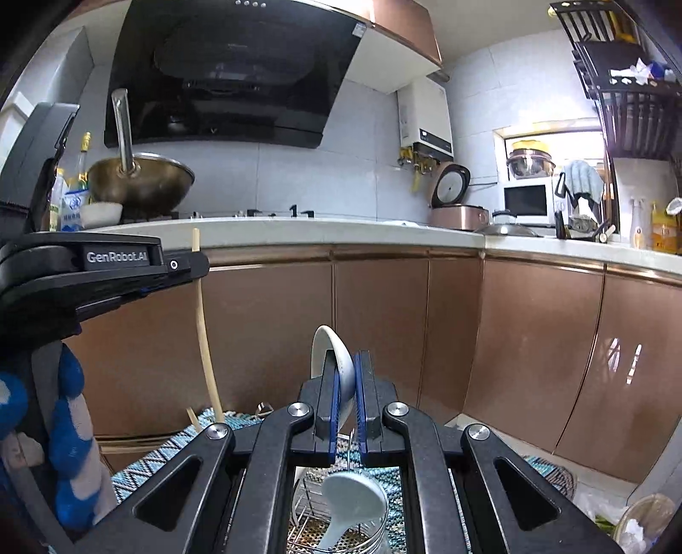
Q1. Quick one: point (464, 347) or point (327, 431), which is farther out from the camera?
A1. point (464, 347)

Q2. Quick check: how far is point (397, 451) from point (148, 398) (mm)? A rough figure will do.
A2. 476 millimetres

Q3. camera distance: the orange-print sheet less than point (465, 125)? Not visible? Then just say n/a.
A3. n/a

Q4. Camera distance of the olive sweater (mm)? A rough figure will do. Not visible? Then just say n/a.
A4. n/a

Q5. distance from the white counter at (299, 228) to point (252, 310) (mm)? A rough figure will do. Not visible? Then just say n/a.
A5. 163 millimetres

